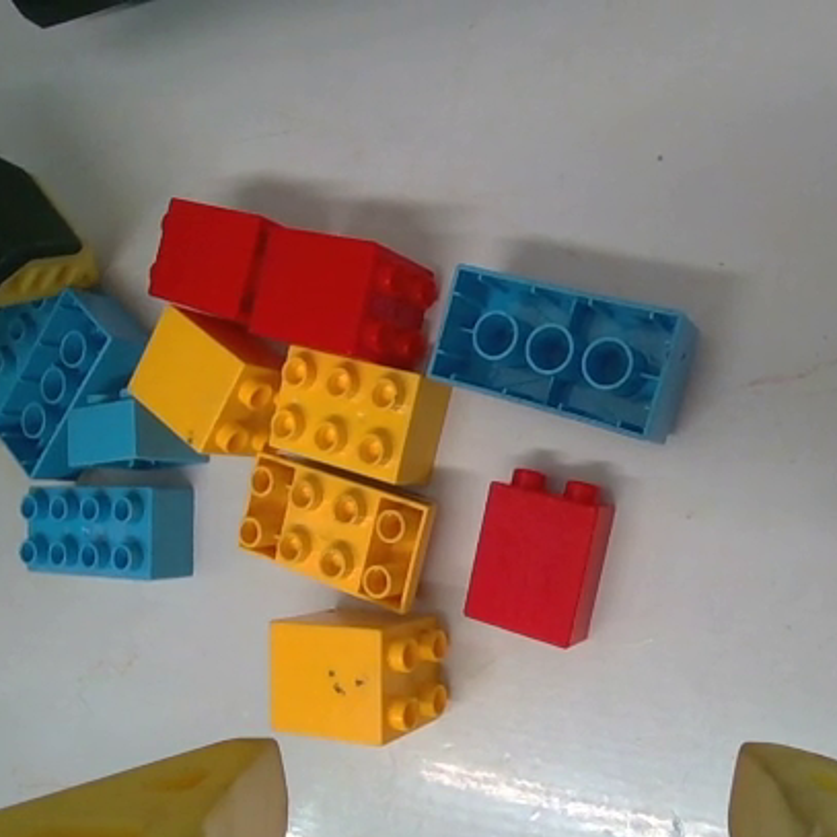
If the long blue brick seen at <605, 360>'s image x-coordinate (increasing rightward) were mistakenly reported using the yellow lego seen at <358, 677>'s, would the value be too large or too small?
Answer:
too small
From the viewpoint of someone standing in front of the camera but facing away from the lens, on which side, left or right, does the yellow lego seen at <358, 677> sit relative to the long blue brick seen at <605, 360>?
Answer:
left
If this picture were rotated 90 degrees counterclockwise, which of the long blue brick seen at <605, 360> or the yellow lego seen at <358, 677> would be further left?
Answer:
the long blue brick
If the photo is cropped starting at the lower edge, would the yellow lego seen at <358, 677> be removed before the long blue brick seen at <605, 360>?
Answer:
yes
